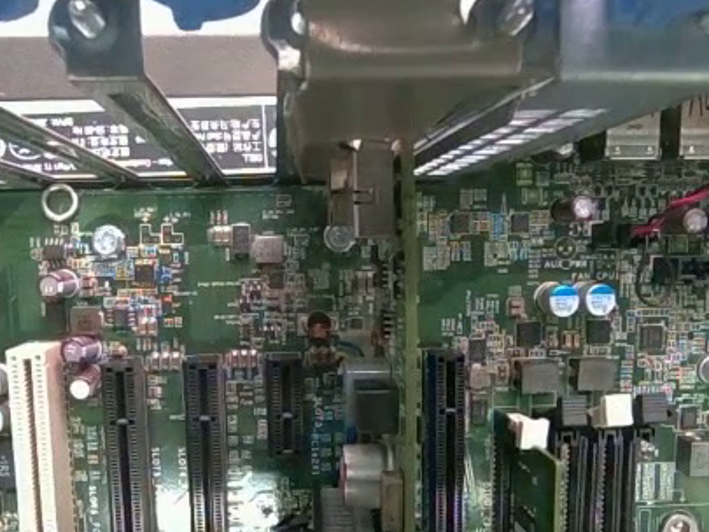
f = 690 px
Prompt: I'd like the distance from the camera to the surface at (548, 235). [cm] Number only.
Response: 18.4

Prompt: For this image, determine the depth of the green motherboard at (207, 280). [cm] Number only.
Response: 17.4

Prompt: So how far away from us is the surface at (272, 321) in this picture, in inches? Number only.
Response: 6.9

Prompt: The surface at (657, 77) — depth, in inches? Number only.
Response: 2.9

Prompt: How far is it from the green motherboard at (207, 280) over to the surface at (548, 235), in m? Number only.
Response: 0.089

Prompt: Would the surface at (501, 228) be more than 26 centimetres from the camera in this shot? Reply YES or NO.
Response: NO.

